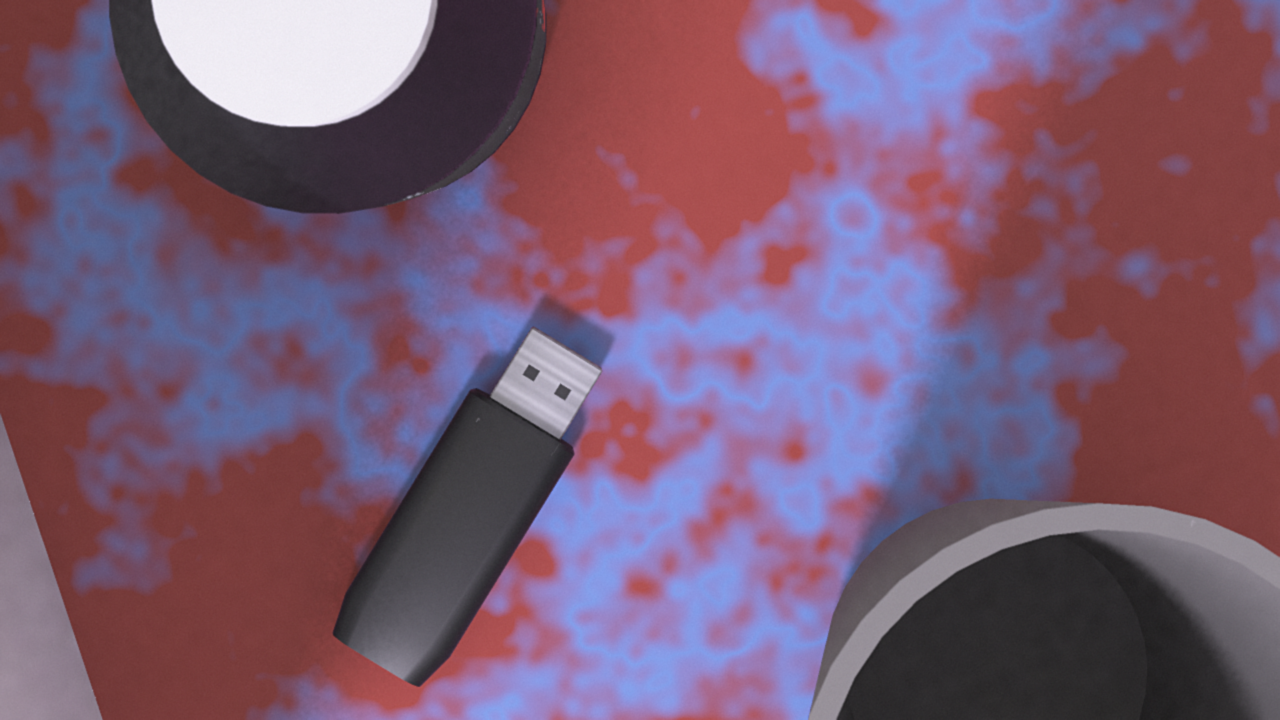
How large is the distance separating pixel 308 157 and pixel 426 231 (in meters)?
0.108

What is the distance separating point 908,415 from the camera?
20.07 inches

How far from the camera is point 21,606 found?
1.574 feet

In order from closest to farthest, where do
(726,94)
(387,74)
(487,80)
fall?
(387,74) → (487,80) → (726,94)

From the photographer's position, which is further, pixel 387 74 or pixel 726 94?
pixel 726 94

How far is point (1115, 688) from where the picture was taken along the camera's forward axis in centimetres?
50.9

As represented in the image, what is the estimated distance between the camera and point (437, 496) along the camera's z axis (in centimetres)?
50.0

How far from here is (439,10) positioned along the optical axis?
0.391 meters

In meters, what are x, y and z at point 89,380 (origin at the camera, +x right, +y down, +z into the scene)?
(-0.080, 0.003, 0.508)

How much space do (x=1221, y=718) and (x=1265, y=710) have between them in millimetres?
22

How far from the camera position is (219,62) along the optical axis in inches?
14.66

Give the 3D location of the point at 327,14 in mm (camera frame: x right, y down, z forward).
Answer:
(-33, -37, 372)

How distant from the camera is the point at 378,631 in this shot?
0.502m

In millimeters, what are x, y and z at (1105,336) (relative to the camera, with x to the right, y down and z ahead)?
(68, -3, 509)

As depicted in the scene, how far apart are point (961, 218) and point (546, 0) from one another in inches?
2.68

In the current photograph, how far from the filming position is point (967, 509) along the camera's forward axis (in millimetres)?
472

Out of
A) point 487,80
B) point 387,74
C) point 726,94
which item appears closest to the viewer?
point 387,74

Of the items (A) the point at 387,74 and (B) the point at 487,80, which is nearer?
(A) the point at 387,74

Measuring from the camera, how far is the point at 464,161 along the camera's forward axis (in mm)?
423

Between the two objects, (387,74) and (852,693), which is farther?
(852,693)

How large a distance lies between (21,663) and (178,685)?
46 mm

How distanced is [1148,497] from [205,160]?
16.7cm

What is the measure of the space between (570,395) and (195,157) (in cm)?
10.5
